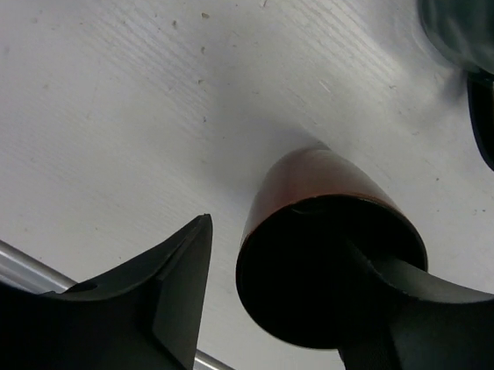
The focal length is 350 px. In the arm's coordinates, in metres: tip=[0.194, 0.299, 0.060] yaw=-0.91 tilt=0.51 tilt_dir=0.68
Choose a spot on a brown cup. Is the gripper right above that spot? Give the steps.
Brown cup: pixel (297, 183)
Spot straight below the gripper: (267, 169)
Offset right in the picture ≈ 0.012 m
Offset up in the picture ≈ 0.021 m, ignoring height (the point only appears below the landing spot because of the viewpoint)
Picture right, in the arm's axes = (cos(yaw), sin(yaw)) = (cos(-0.91), sin(-0.91)) = (0.614, -0.790)
Picture up, in the arm's axes = (-sin(yaw), cos(yaw)) = (0.790, 0.614)
Move = offset right × picture right + offset up × picture up = 0.012 × (0.614, -0.790) + 0.021 × (0.790, 0.614) = (0.024, 0.003) m
New position = tip + move = (0.194, 0.299) + (0.024, 0.003) = (0.218, 0.302) m
Length of the move = √(0.024² + 0.003²) = 0.024 m
Lined up (within 0.02 m)? 0.024 ≥ 0.02, so no
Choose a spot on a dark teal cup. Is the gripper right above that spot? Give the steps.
Dark teal cup: pixel (485, 6)
Spot straight below the gripper: (267, 169)
Offset right in the picture ≈ 0.071 m
Offset up in the picture ≈ 0.080 m
Picture right, in the arm's axes = (cos(yaw), sin(yaw)) = (cos(-0.91), sin(-0.91)) = (0.614, -0.790)
Picture up, in the arm's axes = (-sin(yaw), cos(yaw)) = (0.790, 0.614)
Move = offset right × picture right + offset up × picture up = 0.071 × (0.614, -0.790) + 0.080 × (0.790, 0.614) = (0.107, -0.007) m
New position = tip + move = (0.194, 0.299) + (0.107, -0.007) = (0.301, 0.292) m
Length of the move = √(0.107² + (-0.007)²) = 0.107 m
Lined up (within 0.02 m)? 0.107 ≥ 0.02, so no
